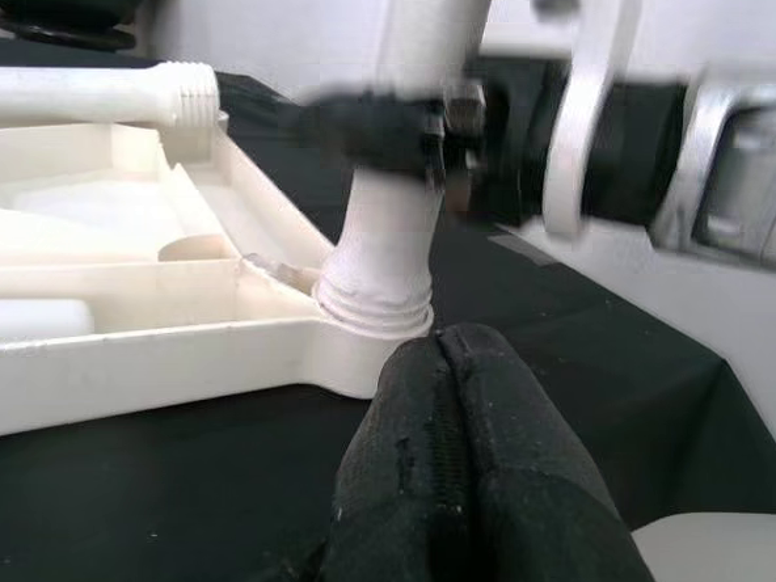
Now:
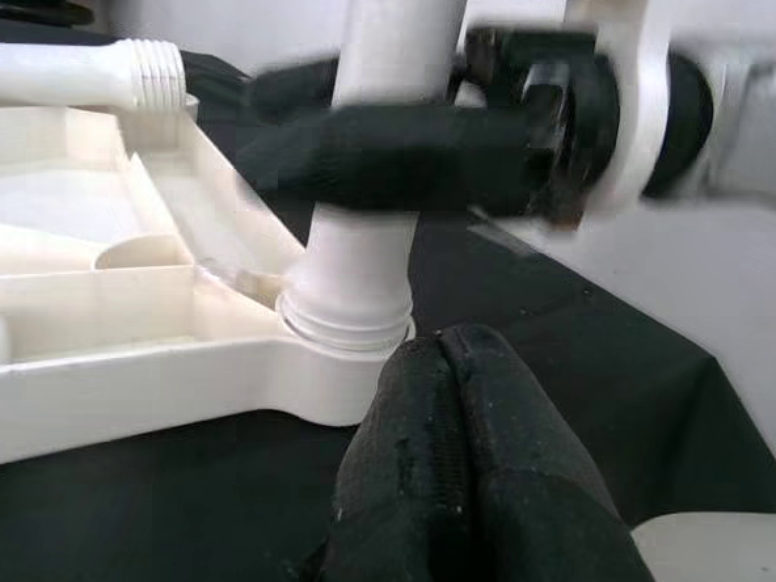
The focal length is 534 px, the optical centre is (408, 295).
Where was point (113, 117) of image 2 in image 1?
[155, 132]
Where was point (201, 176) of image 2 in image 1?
[235, 185]
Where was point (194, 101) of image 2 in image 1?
[225, 116]
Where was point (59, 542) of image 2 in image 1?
[116, 495]
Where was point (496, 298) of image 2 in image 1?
[511, 301]
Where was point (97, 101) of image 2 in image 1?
[141, 118]
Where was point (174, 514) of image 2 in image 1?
[215, 477]
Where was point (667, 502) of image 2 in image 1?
[681, 503]
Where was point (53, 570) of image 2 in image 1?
[112, 518]
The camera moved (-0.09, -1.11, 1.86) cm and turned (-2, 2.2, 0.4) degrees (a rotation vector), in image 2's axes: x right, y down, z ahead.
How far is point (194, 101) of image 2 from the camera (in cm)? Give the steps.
Match in image 1: (225, 116)
Lens distortion: small
Corrected for the turn = (225, 116) rotated by (2, -2.2, -0.4) degrees = (198, 94)
Disparity in y = 94 − 101 = -7 px, too small to triangulate
Depth by eye ≈ 39.2 cm
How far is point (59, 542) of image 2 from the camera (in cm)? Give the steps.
Match in image 1: (116, 495)
Lens distortion: small
Corrected for the turn = (116, 495) rotated by (2, -2.2, -0.4) degrees = (94, 480)
Disparity in y = 480 − 542 = -62 px
Pixels from centre = 480 − 295 = 185 px
Depth = (focal length × move down − pixels from centre × move ahead) / disparity = (534 × (-1.11) − 185 × 1.86) / (-62) = (-592.74 − 344.1) / (-62) = -936.84 / (-62) = 15.1 cm
